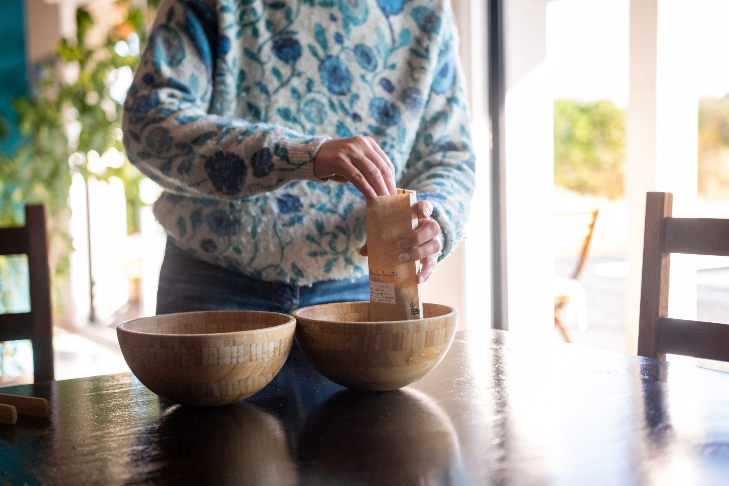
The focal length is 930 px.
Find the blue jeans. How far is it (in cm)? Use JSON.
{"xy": [240, 289], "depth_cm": 181.1}
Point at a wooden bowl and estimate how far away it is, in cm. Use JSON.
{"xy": [207, 354], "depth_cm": 128.7}
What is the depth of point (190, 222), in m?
1.803
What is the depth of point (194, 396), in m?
1.317
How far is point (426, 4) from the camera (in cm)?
193.2
